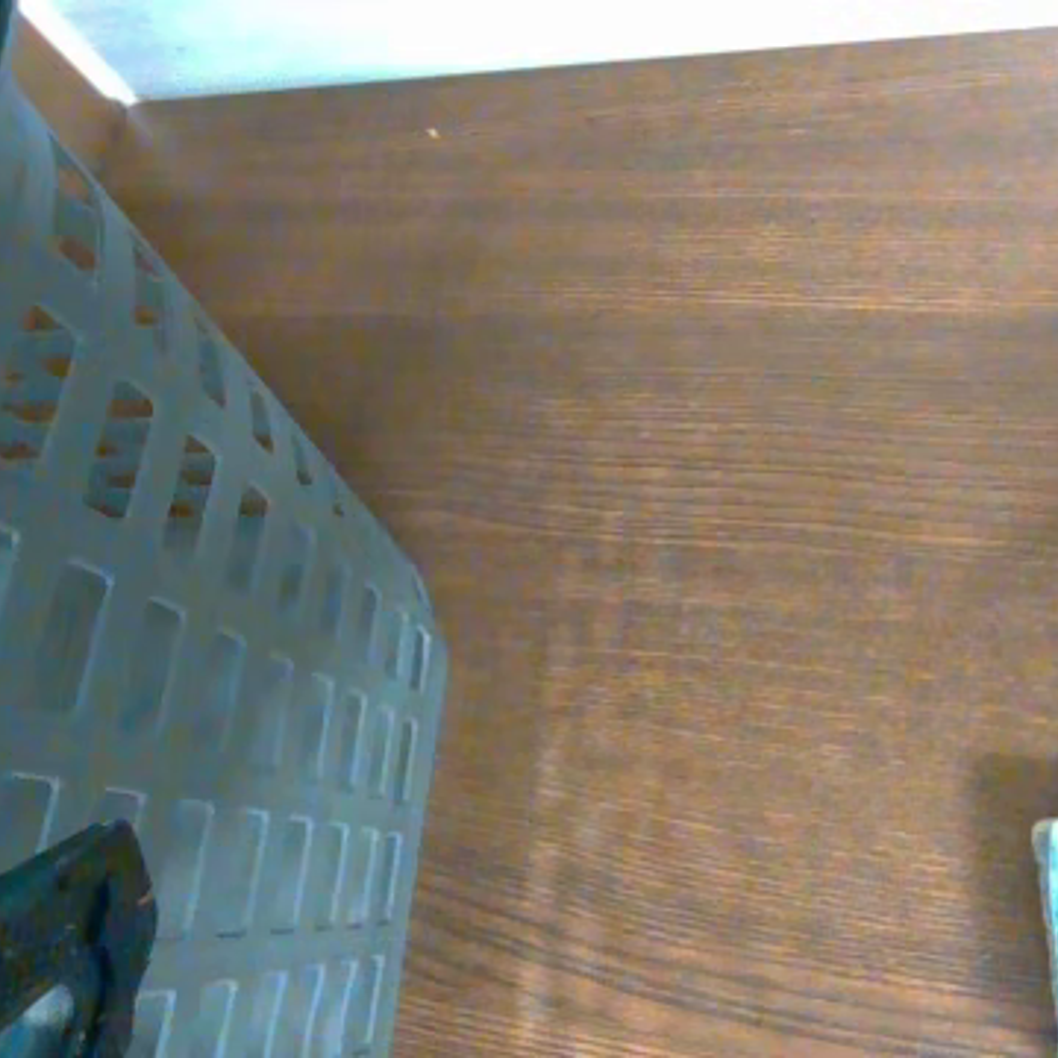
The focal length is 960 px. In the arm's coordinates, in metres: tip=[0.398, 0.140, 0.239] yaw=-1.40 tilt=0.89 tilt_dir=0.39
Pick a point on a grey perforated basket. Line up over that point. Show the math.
Grey perforated basket: pixel (98, 630)
Going straight down, the gripper lands at: (816, 918)
Offset right in the picture: about -0.104 m
Offset up in the picture: about 0.042 m
Picture right, in the arm's axes = (cos(yaw), sin(yaw)) = (cos(-1.40), sin(-1.40)) = (0.170, -0.985)
Picture up, in the arm's axes = (-sin(yaw), cos(yaw)) = (0.985, 0.170)
Move = offset right * picture right + offset up * picture up = -0.104 * (0.170, -0.985) + 0.042 * (0.985, 0.170) = (0.024, 0.110) m
New position = tip + move = (0.398, 0.140) + (0.024, 0.110) = (0.422, 0.250) m
Length of the move = sqrt(0.024^2 + 0.110^2) = 0.113 m
Lined up already (within 0.02 m)? 0.113 >= 0.02, so no
